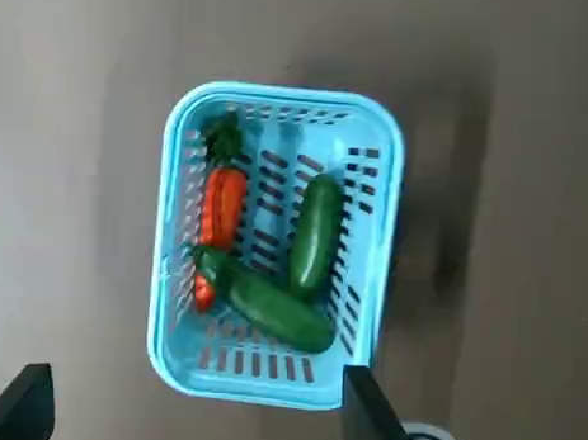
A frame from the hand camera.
depth of the light-blue lattice shopping basket at (x=380, y=222) Around 16.5 in
How much left-right adjustment before the fingers are lined up with the light-blue lattice shopping basket at (x=380, y=222)? Right 5.4 in
Using the camera on my hand, how far up or down is the light-blue lattice shopping basket at (x=380, y=222) from where I point? Up 0.1 in
